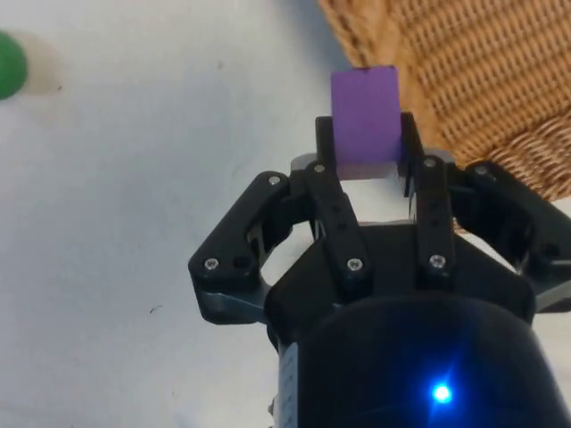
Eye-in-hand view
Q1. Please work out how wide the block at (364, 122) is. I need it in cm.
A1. Approx. 2.5 centimeters.

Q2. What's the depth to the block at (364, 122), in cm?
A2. Approx. 20.1 centimeters.

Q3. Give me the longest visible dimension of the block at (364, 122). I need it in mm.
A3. Approx. 40 millimeters.

